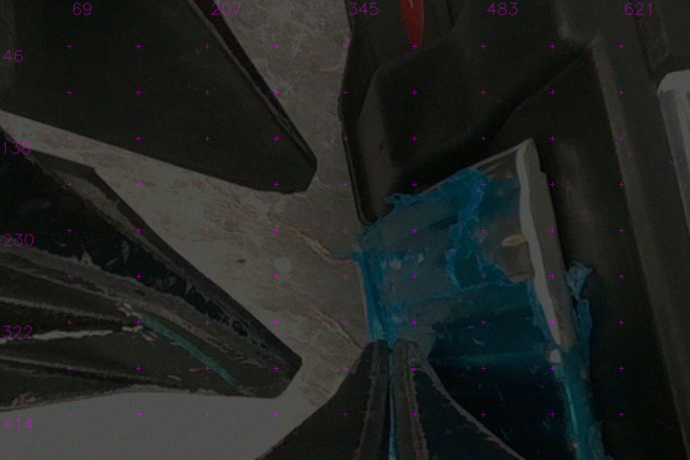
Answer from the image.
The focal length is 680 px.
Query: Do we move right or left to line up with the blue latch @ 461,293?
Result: right
